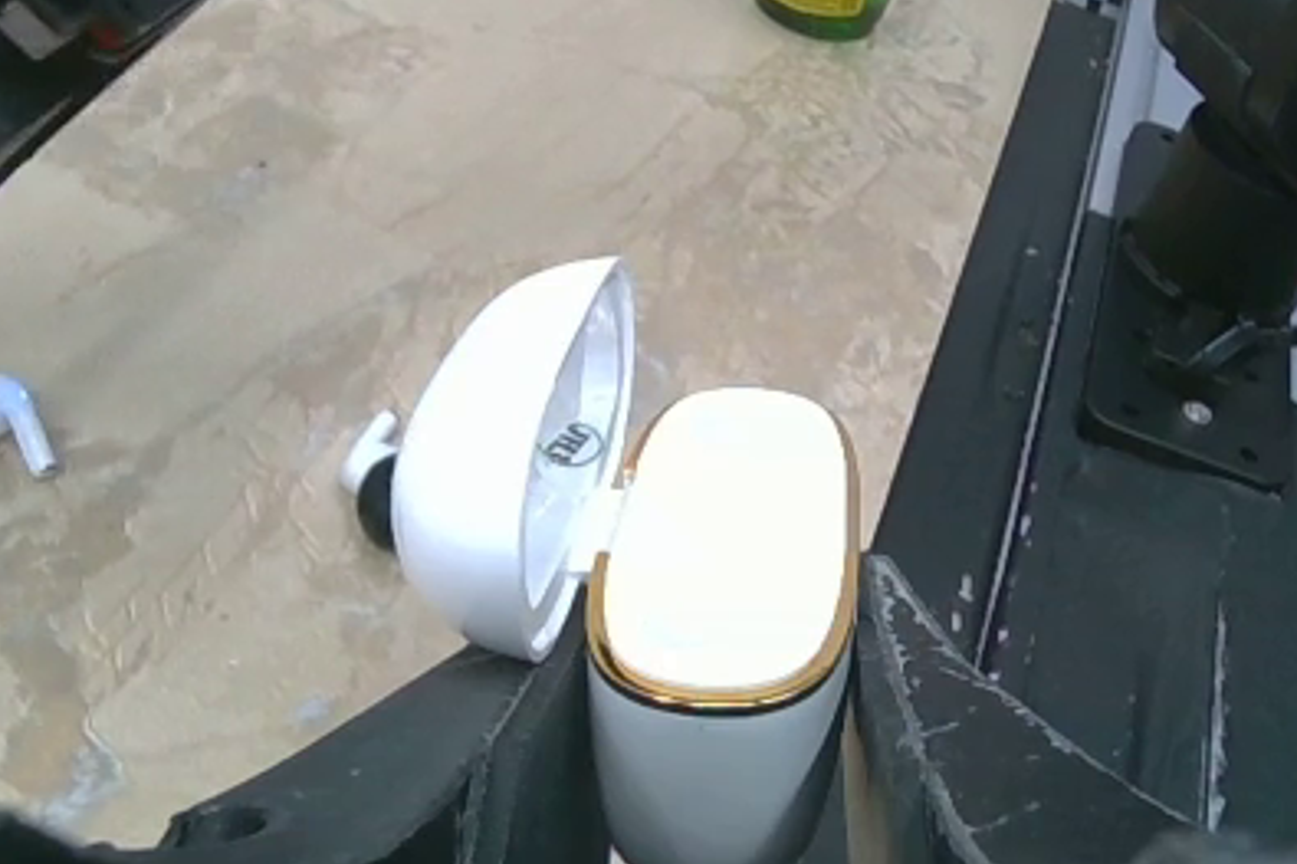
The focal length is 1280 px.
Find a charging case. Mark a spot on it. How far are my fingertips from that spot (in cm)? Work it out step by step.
Where the fingertips would meet: pixel (731, 587), depth ≈ 14.8 cm
Charging case: pixel (710, 537), depth ≈ 11.7 cm
Ahead = object depth - fingertip depth = 11.7 - 14.8 = -3.1 cm
Right of the fingertips ≈ 0.0 cm
Down from the fingertips ≈ -1.0 cm
Straight-line distance = √(ahead² + right² + down²) = √((-3.1)² + 0.0² + (-1.0)²) = 3.3 cm
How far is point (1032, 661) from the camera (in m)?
0.345
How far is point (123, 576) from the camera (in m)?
0.301
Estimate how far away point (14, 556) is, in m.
0.298
